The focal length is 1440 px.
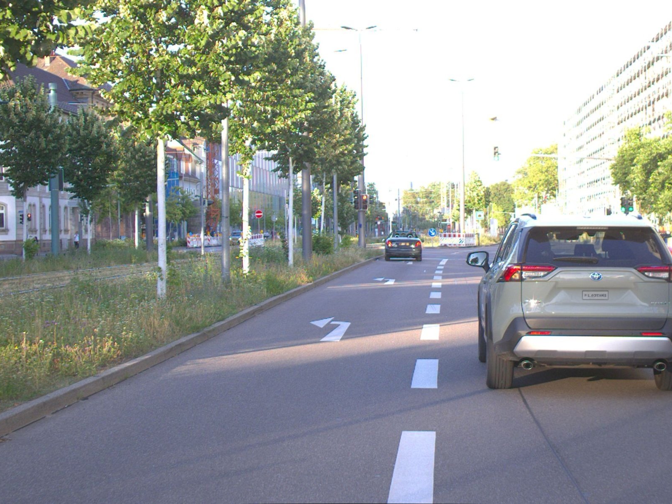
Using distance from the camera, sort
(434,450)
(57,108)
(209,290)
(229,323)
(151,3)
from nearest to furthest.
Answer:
(434,450) → (229,323) → (151,3) → (209,290) → (57,108)

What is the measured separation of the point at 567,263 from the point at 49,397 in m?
4.44

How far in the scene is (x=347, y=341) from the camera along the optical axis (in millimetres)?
19056

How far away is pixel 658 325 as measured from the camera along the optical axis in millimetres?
12027

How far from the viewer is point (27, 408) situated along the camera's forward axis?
11002 millimetres

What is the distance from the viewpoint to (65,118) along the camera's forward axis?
53970 millimetres

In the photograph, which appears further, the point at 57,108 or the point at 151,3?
the point at 57,108

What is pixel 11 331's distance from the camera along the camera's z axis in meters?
16.0

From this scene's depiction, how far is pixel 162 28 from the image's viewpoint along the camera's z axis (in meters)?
22.7

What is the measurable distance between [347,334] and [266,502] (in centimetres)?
1232

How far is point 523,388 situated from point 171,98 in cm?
1182

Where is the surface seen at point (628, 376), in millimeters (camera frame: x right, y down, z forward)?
(2510, 1060, 12314)

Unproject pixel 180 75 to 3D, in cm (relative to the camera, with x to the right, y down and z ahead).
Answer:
(-256, -289, 2373)

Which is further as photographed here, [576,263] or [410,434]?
[576,263]

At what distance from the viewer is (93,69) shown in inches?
912

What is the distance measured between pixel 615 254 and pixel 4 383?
17.8 feet

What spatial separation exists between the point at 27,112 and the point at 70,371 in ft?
134

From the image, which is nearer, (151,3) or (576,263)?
(576,263)

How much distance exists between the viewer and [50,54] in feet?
45.6

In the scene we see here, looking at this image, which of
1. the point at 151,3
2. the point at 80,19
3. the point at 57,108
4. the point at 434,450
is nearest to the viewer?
the point at 434,450

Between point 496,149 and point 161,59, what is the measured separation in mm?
56604

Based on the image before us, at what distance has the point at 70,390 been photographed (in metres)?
12.4

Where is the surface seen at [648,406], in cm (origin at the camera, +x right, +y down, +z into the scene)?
(268, 132, 1233)
